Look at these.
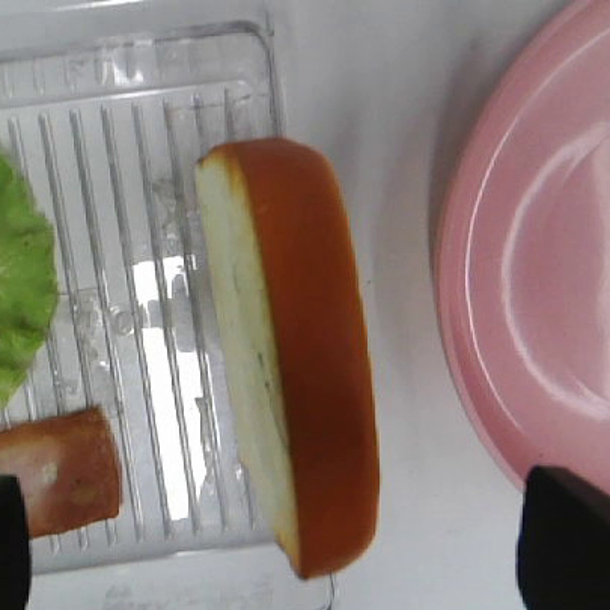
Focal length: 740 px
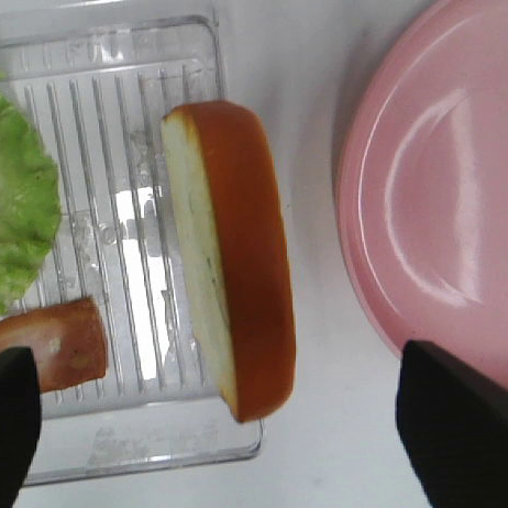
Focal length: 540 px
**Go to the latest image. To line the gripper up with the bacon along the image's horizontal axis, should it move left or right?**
left

